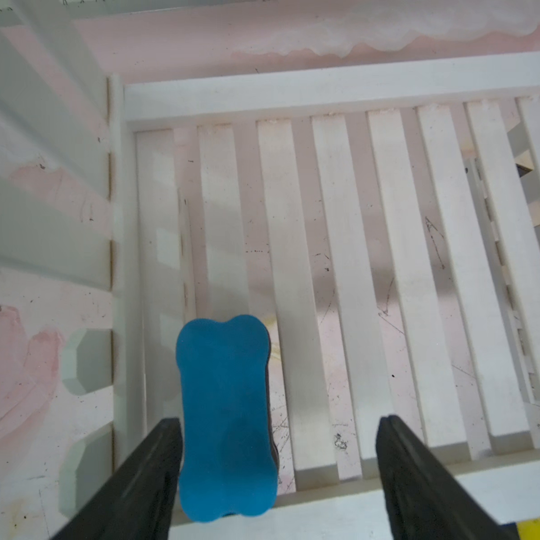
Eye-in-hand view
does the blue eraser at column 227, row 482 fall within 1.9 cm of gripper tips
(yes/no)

No.

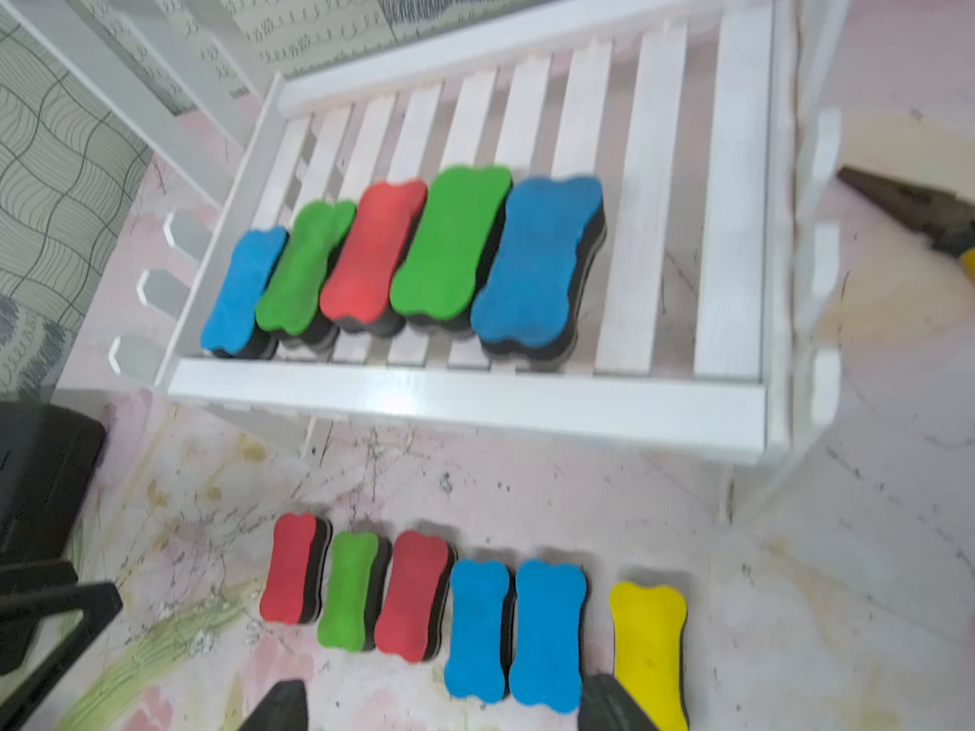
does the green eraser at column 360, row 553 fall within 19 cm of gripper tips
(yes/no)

No.

